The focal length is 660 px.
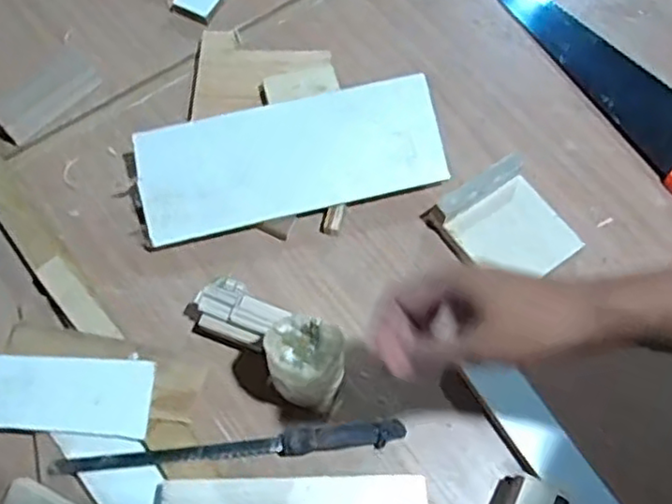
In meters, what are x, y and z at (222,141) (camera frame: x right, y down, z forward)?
(-0.116, -0.113, 0.685)

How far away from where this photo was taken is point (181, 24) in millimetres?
806

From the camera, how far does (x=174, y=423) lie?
1.951 feet

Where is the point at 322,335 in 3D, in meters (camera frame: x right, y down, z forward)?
(-0.010, 0.067, 0.532)

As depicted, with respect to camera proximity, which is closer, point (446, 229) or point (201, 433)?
point (201, 433)

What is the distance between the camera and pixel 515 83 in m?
0.766

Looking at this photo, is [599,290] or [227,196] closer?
[599,290]

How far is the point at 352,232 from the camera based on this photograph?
694 mm

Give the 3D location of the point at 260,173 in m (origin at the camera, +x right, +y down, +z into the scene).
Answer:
(-0.078, -0.081, 0.689)

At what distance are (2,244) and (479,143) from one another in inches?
20.12

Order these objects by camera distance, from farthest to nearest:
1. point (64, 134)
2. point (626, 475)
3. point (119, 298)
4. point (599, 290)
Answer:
point (64, 134)
point (119, 298)
point (626, 475)
point (599, 290)

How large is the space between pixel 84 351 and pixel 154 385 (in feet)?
0.231

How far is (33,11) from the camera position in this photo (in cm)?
81.5

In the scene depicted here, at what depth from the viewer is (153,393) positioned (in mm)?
595

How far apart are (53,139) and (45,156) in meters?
0.025

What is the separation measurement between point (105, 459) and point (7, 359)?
12.6cm

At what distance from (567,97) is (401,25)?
216 millimetres

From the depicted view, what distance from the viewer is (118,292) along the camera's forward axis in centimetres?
66.4

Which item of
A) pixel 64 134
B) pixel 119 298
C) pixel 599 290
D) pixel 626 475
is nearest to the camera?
pixel 599 290

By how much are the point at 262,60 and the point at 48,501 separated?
1.620 feet

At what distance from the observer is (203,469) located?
0.586 metres

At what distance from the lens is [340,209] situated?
690mm

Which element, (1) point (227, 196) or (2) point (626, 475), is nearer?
(2) point (626, 475)
